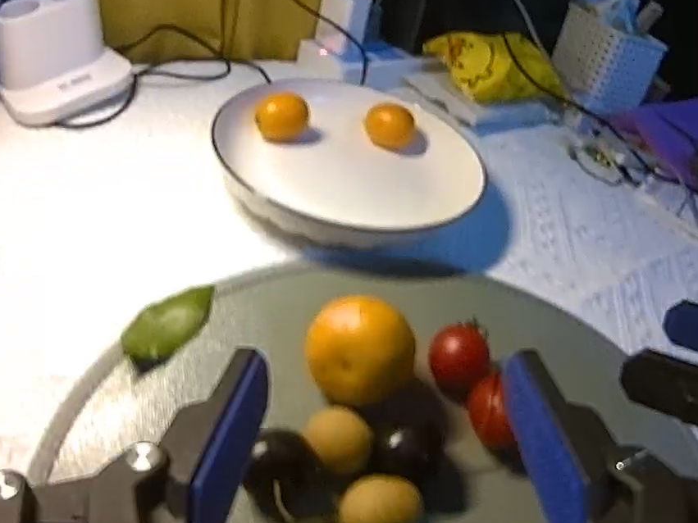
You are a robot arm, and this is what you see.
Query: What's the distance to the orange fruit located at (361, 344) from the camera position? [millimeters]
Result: 180mm.
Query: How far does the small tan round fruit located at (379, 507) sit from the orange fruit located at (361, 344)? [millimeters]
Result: 60mm.
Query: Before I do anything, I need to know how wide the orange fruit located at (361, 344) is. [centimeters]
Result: 4.2cm.
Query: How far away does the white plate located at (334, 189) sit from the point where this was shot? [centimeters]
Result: 31.0cm.
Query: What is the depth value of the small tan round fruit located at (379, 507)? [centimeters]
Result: 14.7cm.
